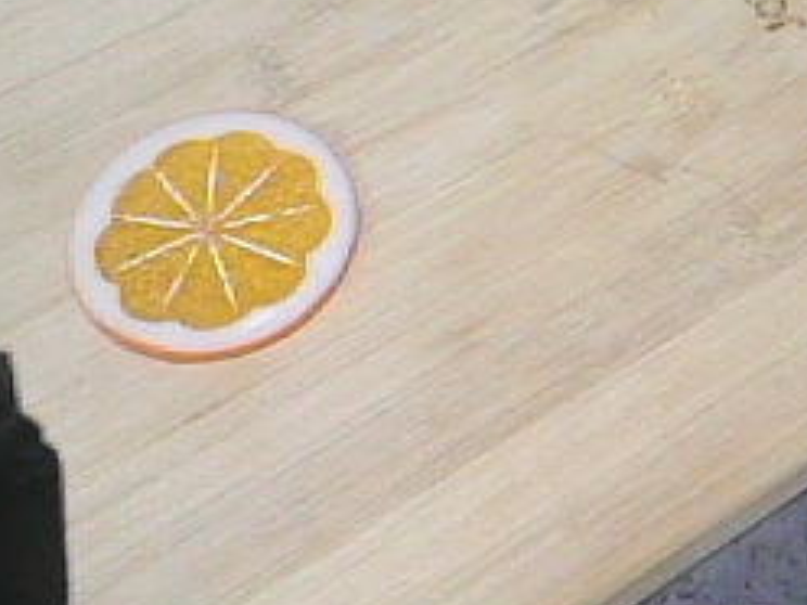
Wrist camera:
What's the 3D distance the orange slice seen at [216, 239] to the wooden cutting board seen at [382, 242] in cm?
3.3

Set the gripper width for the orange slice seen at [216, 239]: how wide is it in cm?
5.7

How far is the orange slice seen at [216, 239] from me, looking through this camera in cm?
32.5

